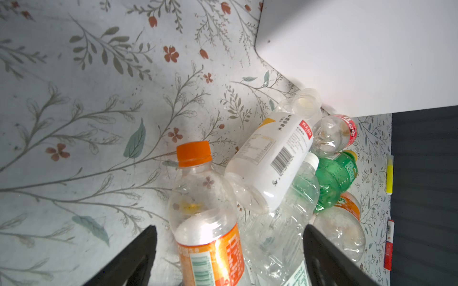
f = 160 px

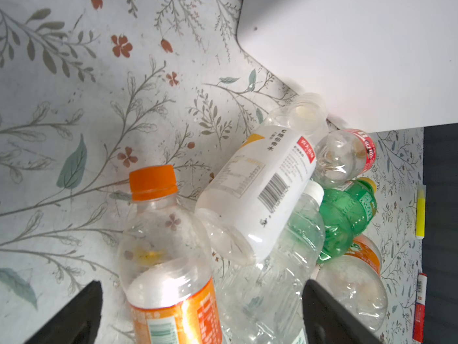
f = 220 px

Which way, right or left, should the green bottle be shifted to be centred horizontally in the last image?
left

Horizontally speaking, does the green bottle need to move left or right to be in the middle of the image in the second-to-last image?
left

